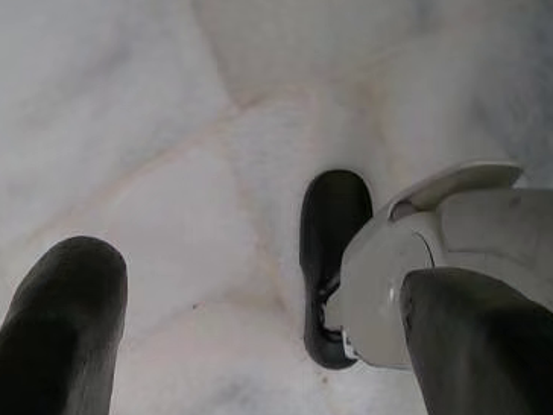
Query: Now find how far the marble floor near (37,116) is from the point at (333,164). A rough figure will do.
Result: 0.30 metres
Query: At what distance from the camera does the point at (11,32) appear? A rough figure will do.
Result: 0.60 metres
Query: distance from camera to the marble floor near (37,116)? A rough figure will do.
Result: 0.60 metres
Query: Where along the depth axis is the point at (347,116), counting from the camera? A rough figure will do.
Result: 0.62 metres
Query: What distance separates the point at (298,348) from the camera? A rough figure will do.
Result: 0.61 metres
